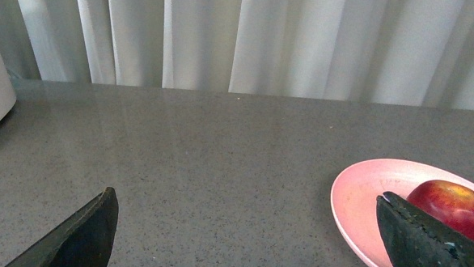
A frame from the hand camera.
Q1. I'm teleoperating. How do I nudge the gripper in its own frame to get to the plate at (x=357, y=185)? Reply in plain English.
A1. It's 19.4cm to the right, 22.2cm down and 27.9cm forward in the gripper's frame.

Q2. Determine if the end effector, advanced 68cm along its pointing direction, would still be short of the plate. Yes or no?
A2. no

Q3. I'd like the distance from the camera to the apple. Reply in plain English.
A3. Estimated at 34.2cm.

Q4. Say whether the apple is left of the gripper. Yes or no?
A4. no

